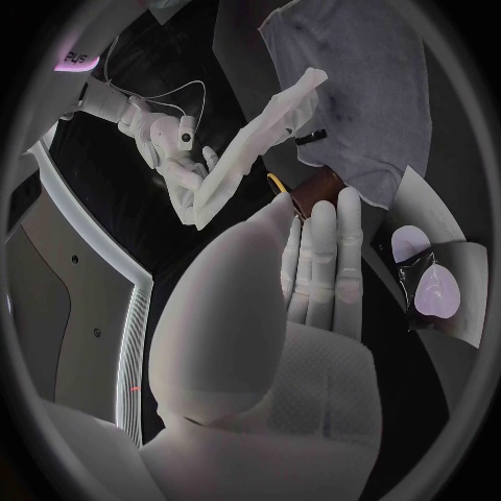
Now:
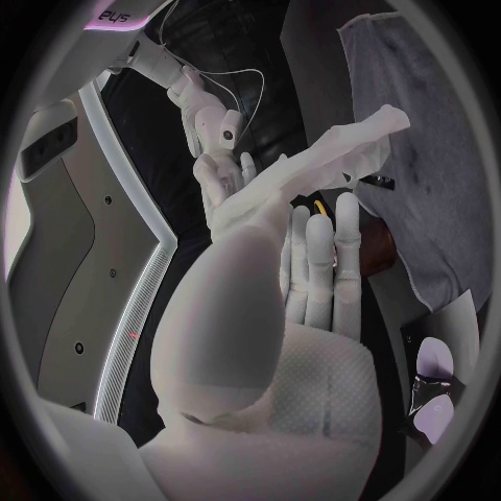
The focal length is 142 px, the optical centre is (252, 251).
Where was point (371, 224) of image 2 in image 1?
[317, 173]
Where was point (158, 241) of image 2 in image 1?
[133, 285]
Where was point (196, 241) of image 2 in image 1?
[172, 269]
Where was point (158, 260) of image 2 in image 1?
[137, 303]
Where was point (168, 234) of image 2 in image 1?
[141, 274]
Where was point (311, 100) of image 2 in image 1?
[247, 97]
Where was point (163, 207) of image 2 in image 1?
[130, 249]
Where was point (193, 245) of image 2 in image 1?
[169, 274]
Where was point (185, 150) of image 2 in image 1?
[140, 184]
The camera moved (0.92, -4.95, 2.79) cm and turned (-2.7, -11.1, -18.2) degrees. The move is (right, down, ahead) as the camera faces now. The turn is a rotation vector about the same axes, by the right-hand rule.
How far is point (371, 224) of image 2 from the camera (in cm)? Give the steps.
Match in image 1: (317, 173)
Lens distortion: too large to triangulate
Estimated depth ≈ 20.1 cm
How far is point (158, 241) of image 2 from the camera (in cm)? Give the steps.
Match in image 1: (133, 285)
Lens distortion: too large to triangulate
Estimated depth ≈ 124.9 cm
